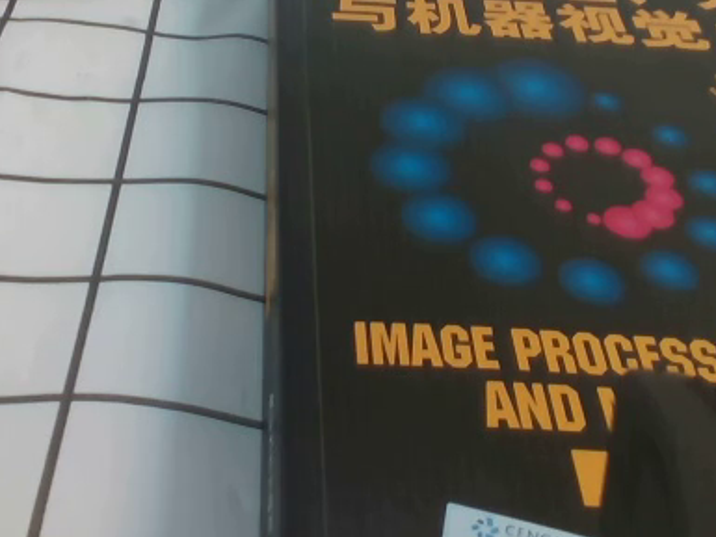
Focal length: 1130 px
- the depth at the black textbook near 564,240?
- I'd say 0.276 m.
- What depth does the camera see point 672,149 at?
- 0.308 m from the camera.
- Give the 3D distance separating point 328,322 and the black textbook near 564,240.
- Close to 0.065 m.
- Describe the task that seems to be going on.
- The gripper seems to be reaching for or handling a book about image processing.
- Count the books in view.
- One book
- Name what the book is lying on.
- A white surface with dark grid lines
